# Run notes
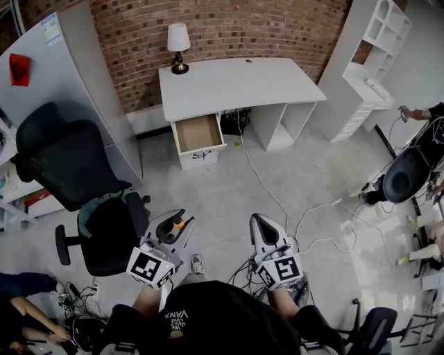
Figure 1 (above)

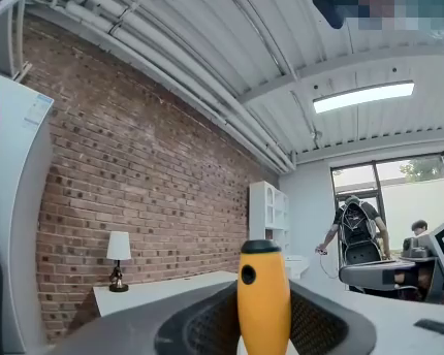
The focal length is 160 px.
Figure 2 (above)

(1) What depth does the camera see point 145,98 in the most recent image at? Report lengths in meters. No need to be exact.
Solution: 1.5 meters, roughly.
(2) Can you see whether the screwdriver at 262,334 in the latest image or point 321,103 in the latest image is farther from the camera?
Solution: It's point 321,103 in the latest image.
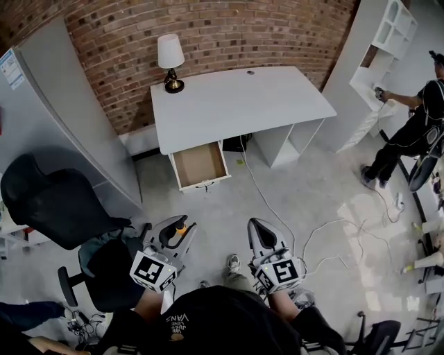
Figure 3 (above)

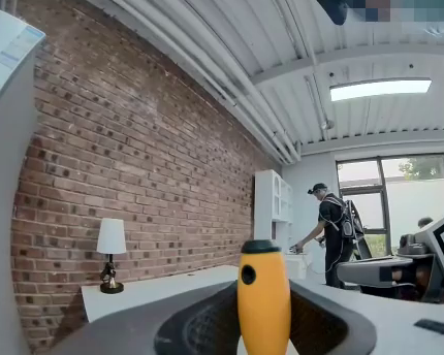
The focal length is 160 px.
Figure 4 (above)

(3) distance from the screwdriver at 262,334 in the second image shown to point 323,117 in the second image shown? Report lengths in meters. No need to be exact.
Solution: It's about 2.9 meters.
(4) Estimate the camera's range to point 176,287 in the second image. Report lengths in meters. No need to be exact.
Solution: Depth: 1.0 meters.
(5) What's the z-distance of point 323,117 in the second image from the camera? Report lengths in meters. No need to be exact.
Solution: Approximately 2.2 meters.
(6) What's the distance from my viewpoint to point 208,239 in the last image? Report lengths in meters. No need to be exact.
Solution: Somewhere near 1.4 meters.
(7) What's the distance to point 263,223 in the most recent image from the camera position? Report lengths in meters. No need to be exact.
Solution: That's 1.9 meters.
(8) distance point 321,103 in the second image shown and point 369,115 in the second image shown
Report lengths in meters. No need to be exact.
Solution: Best guess: 1.3 meters.
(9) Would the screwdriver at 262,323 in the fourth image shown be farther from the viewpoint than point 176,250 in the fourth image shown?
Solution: No
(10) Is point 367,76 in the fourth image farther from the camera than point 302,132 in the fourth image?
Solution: No
